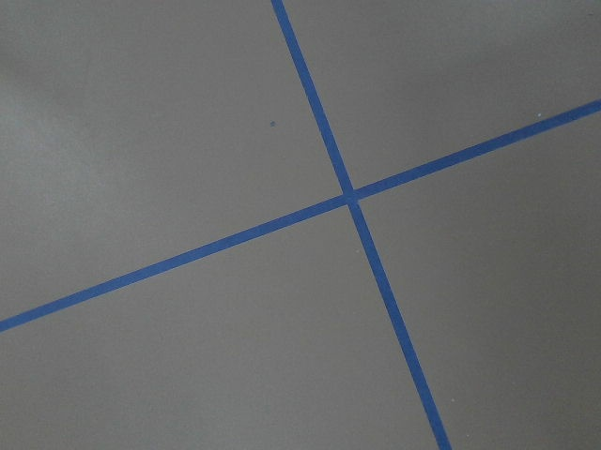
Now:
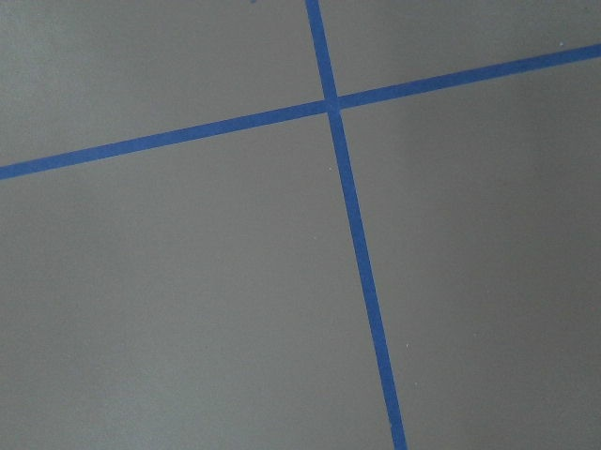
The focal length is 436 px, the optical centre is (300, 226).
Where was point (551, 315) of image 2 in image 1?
[581, 354]
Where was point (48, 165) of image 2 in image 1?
[123, 282]
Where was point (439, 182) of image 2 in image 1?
[454, 249]
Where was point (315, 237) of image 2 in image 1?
[354, 312]
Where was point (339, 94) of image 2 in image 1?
[355, 187]
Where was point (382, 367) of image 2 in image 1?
[433, 423]
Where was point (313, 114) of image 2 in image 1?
[335, 208]
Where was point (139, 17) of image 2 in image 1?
[183, 152]
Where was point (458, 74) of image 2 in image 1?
[454, 155]
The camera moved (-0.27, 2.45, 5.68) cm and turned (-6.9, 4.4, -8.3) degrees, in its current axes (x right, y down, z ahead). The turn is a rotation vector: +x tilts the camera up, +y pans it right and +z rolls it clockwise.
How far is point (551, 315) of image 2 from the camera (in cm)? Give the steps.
Match in image 1: (581, 354)
Lens distortion: small
Without the rotation = (581, 354) rotated by (6.9, -4.4, 8.3) degrees = (512, 328)
Parallax in x = 512 - 551 = -39 px
Pixels from centre = 512 - 300 = 212 px
Depth = (focal length * move right - pixels from centre * move ahead) / parallax = (436 * (-0.27) - 212 * 5.68) / (-39) = (-117.72 - 1204.16) / (-39) = -1321.88 / (-39) = 33.9 cm
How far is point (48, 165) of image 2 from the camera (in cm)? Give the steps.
Match in image 1: (123, 282)
Lens distortion: small
Without the rotation = (123, 282) rotated by (6.9, -4.4, 8.3) degrees = (81, 201)
Parallax in y = 201 - 165 = 36 px
Pixels from centre = 201 - 226 = -25 px
Depth = (focal length * move down - pixels from centre * move ahead) / parallax = (436 * 2.45 - (-25) * 5.68) / 36 = (1068.2 - (-142)) / 36 = 1210.2 / 36 = 33.6 cm
